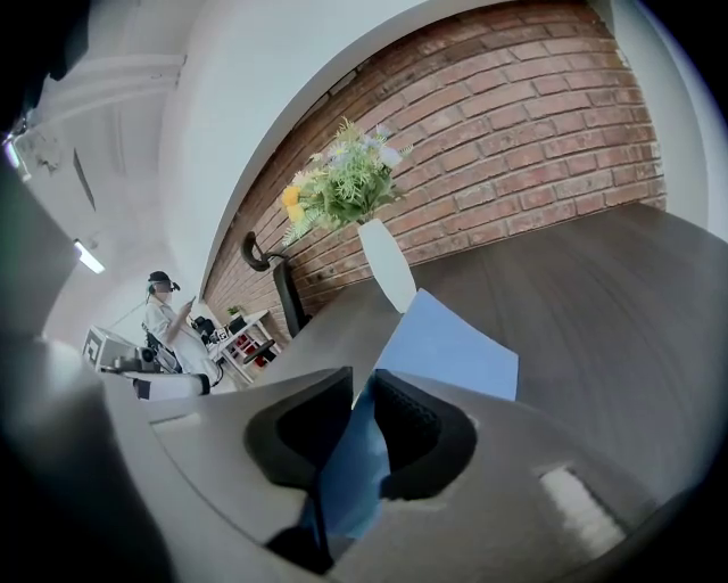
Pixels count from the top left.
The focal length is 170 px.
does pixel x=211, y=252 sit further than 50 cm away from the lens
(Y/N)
Y
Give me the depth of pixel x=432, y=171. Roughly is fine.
43 cm
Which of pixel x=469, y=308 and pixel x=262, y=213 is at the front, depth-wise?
Pixel x=469, y=308
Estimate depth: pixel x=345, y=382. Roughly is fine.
9 cm
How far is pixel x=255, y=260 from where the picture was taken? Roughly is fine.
63 cm
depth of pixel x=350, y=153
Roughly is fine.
22 cm
